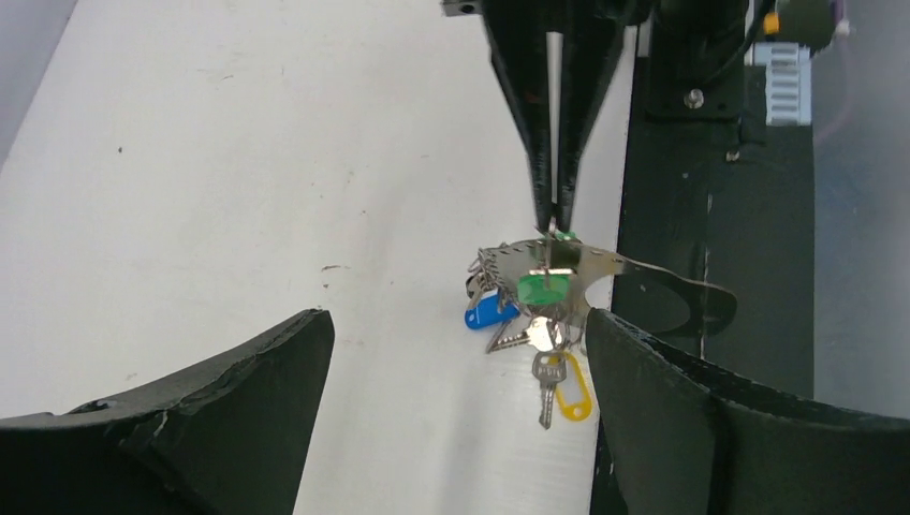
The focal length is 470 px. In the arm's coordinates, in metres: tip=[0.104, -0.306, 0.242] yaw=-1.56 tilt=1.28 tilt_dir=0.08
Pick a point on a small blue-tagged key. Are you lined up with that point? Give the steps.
Small blue-tagged key: pixel (482, 317)
Where the gripper would land if lowered vertically: (522, 396)
Gap right in the picture ≈ -0.026 m
Gap up in the picture ≈ 0.056 m
Picture right, in the arm's axes = (cos(yaw), sin(yaw)) = (cos(-1.56), sin(-1.56)) = (0.011, -1.000)
Picture up, in the arm's axes = (-sin(yaw), cos(yaw)) = (1.000, 0.011)
Move = gap right * picture right + gap up * picture up = -0.026 * (0.011, -1.000) + 0.056 * (1.000, 0.011) = (0.056, 0.027) m
Target = tip + move = (0.104, -0.306) + (0.056, 0.027) = (0.160, -0.279) m
Length of the move = sqrt(0.056^2 + 0.027^2) = 0.062 m
Lined up (within 0.02 m)? 0.062 >= 0.02, so no
